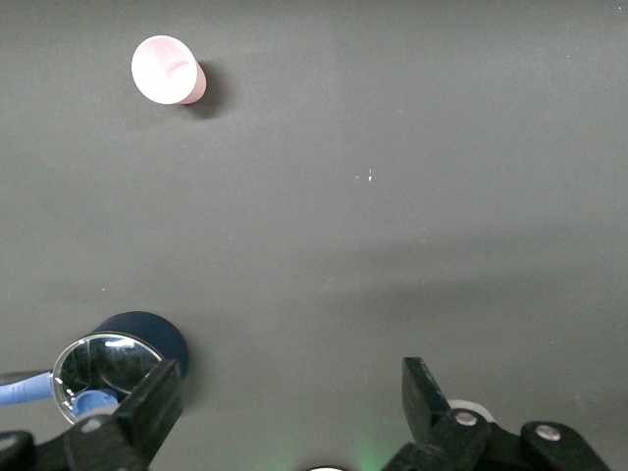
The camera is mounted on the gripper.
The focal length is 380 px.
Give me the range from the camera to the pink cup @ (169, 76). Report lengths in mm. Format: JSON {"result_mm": 500}
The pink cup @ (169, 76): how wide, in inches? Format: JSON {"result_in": 3.2}
